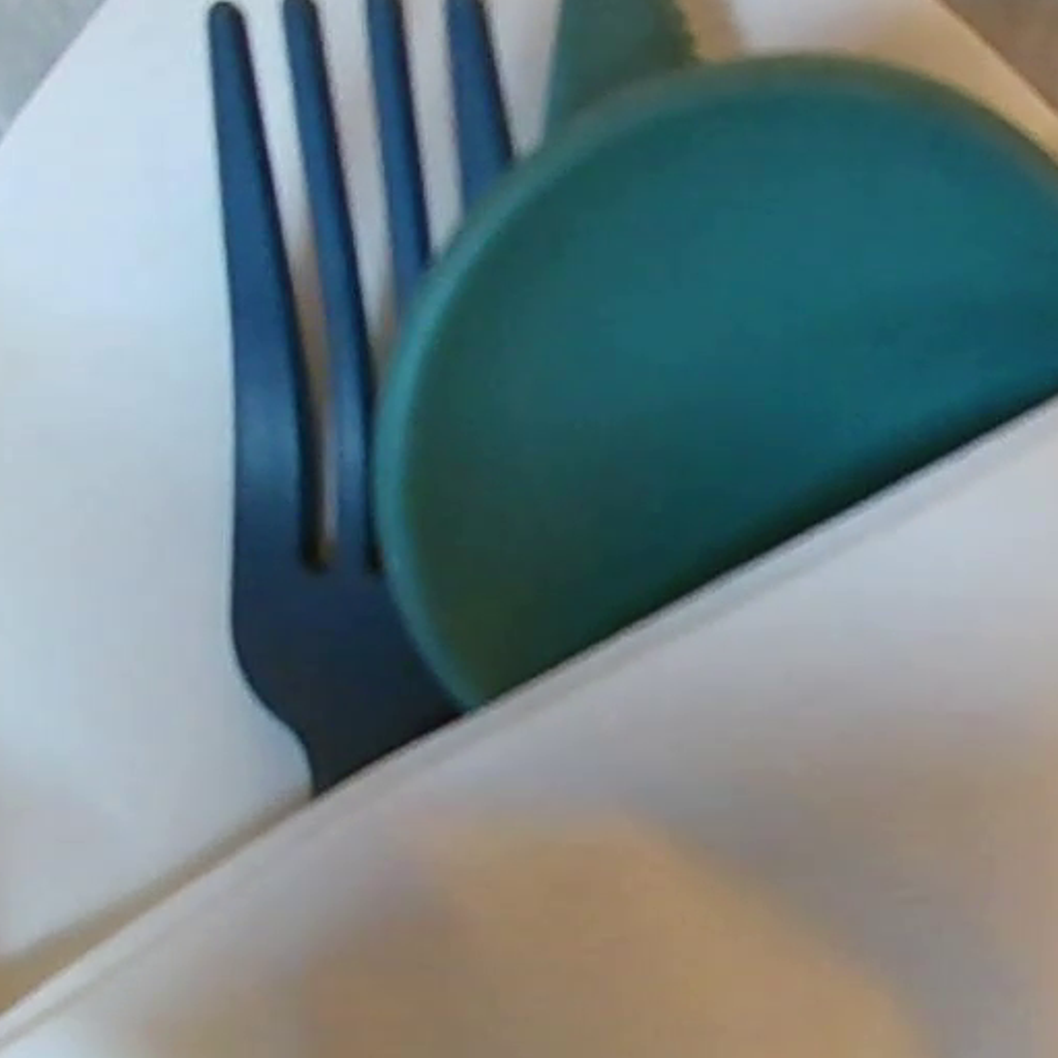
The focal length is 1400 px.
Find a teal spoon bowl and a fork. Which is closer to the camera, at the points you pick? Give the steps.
Teal spoon bowl: pixel (753, 292), depth ≈ 7.0 cm
Fork: pixel (321, 637), depth ≈ 9.1 cm
Compare the depths: 7.0 < 9.1
Closer: teal spoon bowl
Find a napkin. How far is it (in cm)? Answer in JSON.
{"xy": [641, 1025], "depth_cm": 7.8}
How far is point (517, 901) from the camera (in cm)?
7.8
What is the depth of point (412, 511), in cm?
7.5
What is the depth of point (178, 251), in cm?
9.2
